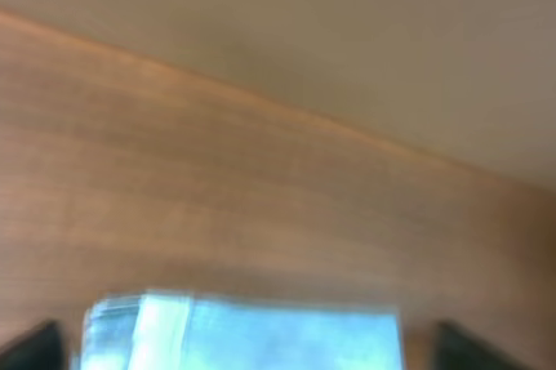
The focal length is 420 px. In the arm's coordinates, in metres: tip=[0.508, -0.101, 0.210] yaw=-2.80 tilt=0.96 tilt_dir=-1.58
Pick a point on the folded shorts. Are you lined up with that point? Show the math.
Folded shorts: pixel (252, 359)
Spot straight below the gripper: (103, 364)
Error right in the image ≈ 0.111 m
Error up in the image ≈ 0.007 m
Image right, in the arm's axes = (cos(yaw), sin(yaw)) = (cos(-2.80), sin(-2.80)) = (-0.942, -0.335)
Image up, in the arm's axes = (-sin(yaw), cos(yaw)) = (0.335, -0.942)
Move = error right × image right + error up × image up = 0.111 × (-0.942, -0.335) + 0.007 × (0.335, -0.942) = (-0.102, -0.044) m
Target = tip + move = (0.508, -0.101) + (-0.102, -0.044) = (0.406, -0.145) m
Distance to move = √((-0.102)² + (-0.044)²) = 0.111 m
Lined up (within 0.02 m)? 0.111 ≥ 0.02, so no
